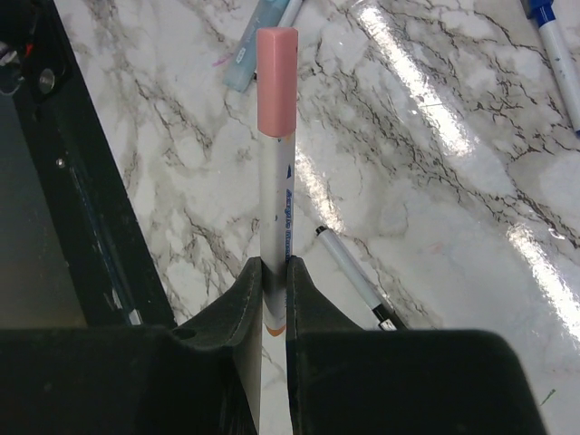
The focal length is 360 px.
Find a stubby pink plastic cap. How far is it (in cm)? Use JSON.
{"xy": [276, 41], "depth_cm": 9.8}
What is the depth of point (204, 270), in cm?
32.8
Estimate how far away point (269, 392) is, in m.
0.298
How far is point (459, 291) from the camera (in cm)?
23.6
